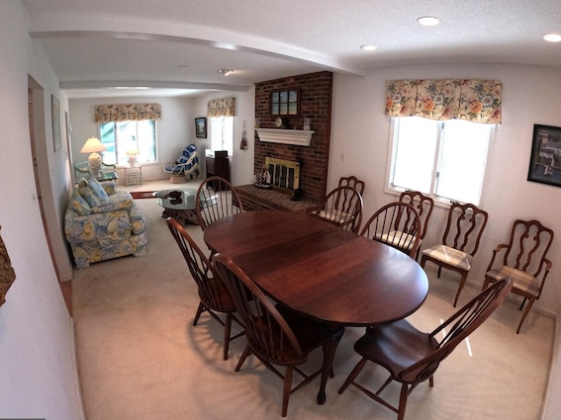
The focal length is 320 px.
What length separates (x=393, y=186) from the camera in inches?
156

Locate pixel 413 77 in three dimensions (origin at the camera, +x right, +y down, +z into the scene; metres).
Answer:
(1.47, -1.47, 3.52)

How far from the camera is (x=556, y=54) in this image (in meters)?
2.29

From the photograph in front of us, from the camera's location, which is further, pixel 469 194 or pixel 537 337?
pixel 469 194

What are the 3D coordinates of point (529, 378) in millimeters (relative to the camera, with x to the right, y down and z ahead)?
(1670, 1125, 2136)

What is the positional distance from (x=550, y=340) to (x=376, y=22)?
276 centimetres

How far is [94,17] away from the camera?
2107 millimetres

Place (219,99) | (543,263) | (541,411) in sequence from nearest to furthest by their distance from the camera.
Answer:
(541,411) → (543,263) → (219,99)

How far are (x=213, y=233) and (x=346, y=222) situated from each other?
5.33 feet

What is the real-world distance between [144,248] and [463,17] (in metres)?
3.78

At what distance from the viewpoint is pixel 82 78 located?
15.5ft

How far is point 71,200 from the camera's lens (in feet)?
11.7

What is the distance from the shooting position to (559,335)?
2428 millimetres

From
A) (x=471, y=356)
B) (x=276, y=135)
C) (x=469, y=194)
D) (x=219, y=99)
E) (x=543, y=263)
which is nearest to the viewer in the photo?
(x=471, y=356)

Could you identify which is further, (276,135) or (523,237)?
(276,135)

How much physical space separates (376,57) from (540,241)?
90.6 inches

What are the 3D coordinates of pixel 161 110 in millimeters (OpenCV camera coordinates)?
(-3143, -2654, 8516)

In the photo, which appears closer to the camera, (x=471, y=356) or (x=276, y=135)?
(x=471, y=356)

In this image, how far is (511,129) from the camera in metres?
2.94

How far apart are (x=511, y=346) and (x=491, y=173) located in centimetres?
159

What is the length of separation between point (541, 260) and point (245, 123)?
5252 millimetres

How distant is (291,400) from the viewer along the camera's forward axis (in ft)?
6.29

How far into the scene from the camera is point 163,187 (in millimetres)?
7840
